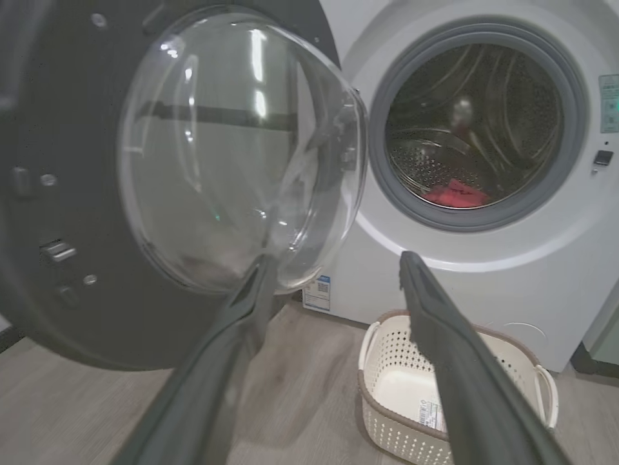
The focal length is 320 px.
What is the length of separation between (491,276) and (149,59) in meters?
0.61

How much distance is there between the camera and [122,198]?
243 millimetres

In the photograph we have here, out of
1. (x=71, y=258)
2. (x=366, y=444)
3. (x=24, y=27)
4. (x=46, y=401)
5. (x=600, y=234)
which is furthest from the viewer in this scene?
(x=46, y=401)

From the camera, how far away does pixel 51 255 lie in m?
0.21

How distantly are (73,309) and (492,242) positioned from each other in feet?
1.97

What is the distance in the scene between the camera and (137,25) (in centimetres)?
21.3

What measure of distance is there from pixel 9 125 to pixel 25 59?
0.118 ft

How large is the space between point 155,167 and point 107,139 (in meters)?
0.04

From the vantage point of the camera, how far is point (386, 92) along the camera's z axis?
0.50 meters

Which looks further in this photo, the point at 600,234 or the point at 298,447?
the point at 298,447

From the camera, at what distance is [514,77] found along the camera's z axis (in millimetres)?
429

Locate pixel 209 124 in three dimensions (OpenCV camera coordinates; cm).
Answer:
(-7.9, -8.5, 25.8)

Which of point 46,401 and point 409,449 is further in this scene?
point 46,401

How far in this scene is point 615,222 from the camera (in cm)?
43.6

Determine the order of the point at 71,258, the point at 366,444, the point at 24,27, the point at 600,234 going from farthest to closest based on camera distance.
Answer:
the point at 366,444 → the point at 600,234 → the point at 71,258 → the point at 24,27

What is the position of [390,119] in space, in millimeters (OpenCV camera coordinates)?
(140, -197, 534)

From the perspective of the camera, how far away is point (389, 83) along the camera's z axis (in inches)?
19.29

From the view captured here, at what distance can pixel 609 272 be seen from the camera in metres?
0.48

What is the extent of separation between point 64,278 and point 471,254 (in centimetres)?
59.6

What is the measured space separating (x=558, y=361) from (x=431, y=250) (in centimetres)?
36.6

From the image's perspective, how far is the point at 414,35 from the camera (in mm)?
440

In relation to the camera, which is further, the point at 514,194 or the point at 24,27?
the point at 514,194

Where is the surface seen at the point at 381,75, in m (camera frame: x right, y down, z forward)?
(0.114, -0.251, 0.491)
